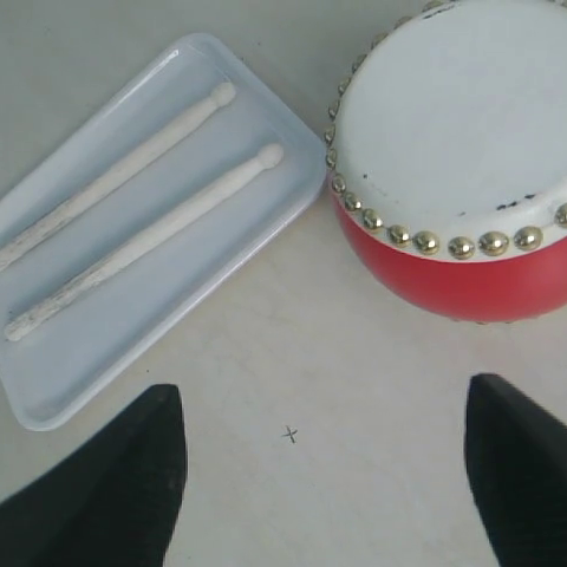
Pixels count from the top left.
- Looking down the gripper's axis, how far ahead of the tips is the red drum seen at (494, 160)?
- ~0.106 m
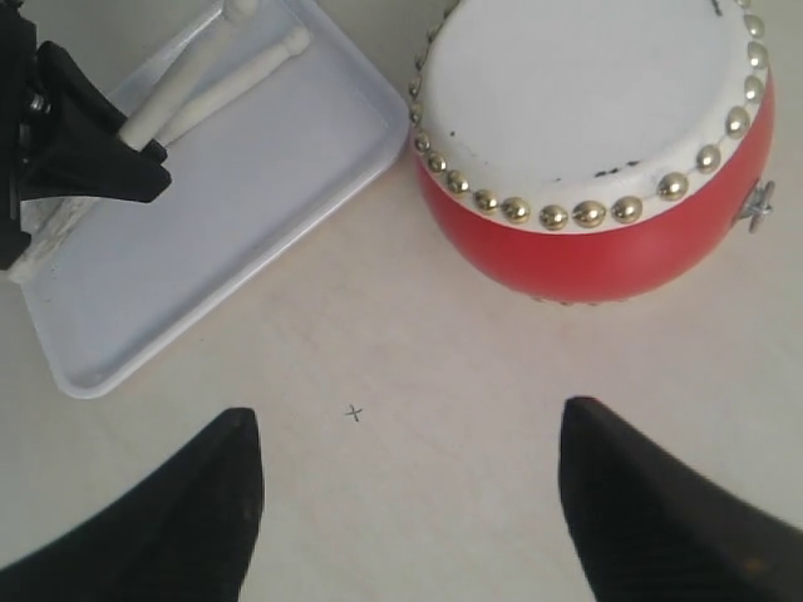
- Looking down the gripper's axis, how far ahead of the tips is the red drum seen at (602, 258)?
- ~0.103 m
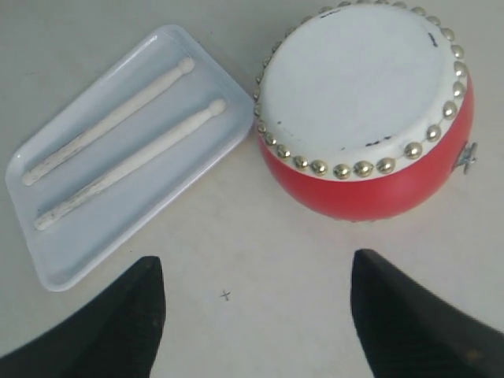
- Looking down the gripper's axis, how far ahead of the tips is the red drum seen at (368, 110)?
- ~0.107 m
